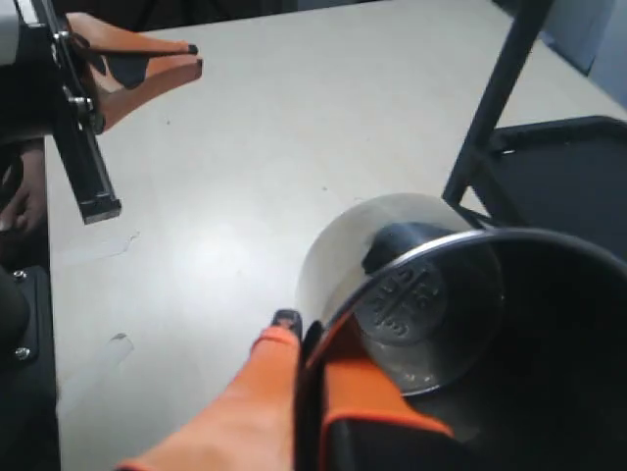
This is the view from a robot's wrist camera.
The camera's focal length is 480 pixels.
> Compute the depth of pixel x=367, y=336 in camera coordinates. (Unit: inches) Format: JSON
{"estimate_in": 6}
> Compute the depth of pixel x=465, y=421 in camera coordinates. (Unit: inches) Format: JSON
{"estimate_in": 6}
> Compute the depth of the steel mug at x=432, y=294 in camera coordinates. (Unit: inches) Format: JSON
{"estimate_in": 6}
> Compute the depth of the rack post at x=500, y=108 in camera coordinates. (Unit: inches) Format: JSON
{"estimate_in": 11}
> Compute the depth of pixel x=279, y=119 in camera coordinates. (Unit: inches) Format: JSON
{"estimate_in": 23}
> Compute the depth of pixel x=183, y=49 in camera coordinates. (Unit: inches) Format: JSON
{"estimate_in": 12}
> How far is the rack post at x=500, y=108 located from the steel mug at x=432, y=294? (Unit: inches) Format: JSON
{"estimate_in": 6}
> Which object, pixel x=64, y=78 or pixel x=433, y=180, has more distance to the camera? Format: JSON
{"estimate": "pixel x=433, y=180"}
